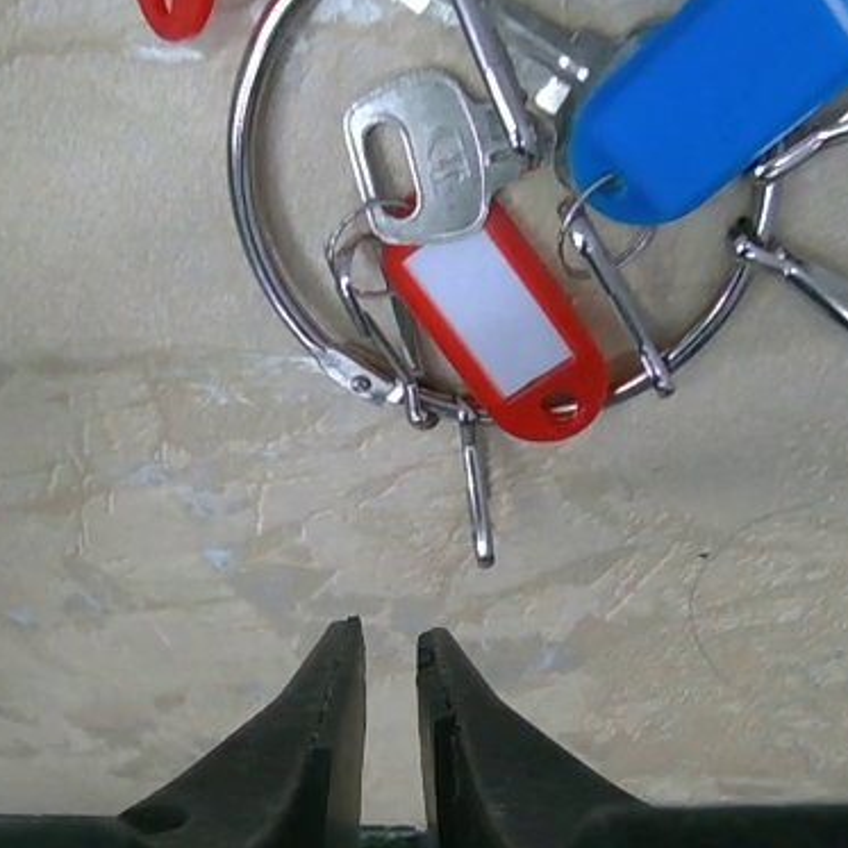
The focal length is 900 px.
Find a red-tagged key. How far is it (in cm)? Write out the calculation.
Position in the image: (496, 312)
Edges: (443, 242), (581, 428)
Size in pixels = sqrt((581 - 443)^2 + (428 - 242)^2) = 232 px
Real size: about 3.9 cm
Depth = focal length * real size / size in pixels = 900 * 3.9 / 232 = 15.1 cm
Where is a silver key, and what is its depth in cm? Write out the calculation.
Position in the image: (460, 158)
Edges: (414, 74), (458, 237)
Size in pixels = sqrt((458 - 414)^2 + (237 - 74)^2) = 169 px
Real size: about 2.5 cm
Depth = focal length * real size / size in pixels = 900 * 2.5 / 169 = 13.3 cm
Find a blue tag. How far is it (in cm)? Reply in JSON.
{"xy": [760, 51], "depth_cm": 11.0}
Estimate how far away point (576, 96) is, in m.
0.12
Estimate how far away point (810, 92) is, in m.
0.11
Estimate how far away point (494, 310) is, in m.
0.15
